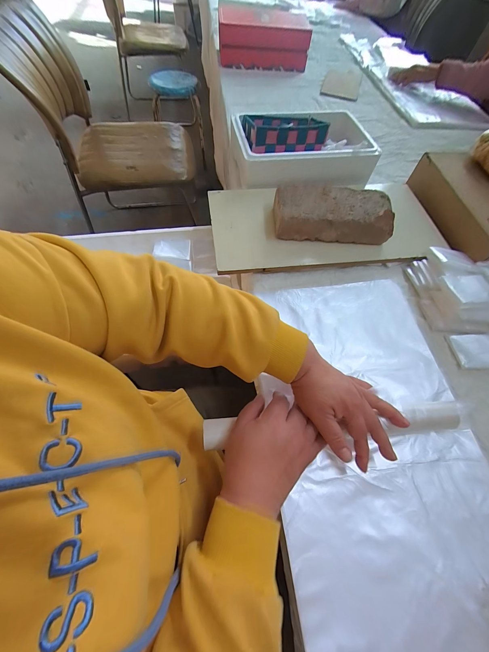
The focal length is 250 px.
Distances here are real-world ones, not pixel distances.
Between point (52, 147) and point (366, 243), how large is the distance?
193.5cm

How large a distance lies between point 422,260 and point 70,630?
64.1cm

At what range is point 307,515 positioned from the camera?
31.6 centimetres

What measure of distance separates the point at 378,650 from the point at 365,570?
6.3 cm

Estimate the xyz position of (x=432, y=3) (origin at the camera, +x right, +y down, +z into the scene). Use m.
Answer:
(0.960, -1.648, 1.279)

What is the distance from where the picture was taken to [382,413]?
33.8 centimetres

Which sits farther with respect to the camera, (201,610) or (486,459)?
(486,459)

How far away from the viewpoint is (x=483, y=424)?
0.377 meters

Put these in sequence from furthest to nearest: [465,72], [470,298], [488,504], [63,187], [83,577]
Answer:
[63,187] > [465,72] > [470,298] > [488,504] > [83,577]

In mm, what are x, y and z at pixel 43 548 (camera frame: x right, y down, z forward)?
(-111, 123, 138)

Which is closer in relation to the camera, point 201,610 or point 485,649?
point 201,610

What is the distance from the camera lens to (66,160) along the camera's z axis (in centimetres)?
80.7

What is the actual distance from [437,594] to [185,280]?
1.522ft

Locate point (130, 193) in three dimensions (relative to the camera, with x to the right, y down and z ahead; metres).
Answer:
(-0.621, -0.722, 1.360)

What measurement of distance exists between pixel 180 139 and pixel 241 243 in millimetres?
846

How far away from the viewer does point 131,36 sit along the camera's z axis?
1.607m

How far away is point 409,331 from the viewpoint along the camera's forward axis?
44.2 cm

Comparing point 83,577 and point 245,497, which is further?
point 245,497

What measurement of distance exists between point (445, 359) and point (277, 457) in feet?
1.159

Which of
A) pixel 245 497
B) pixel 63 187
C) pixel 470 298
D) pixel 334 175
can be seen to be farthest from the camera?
pixel 63 187

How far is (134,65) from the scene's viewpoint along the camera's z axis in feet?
5.263

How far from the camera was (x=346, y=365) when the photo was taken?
0.410 meters

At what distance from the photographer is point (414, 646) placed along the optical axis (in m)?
0.268
